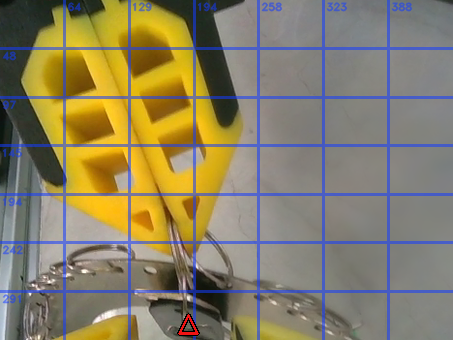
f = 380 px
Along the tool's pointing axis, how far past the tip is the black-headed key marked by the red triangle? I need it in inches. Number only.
1.0
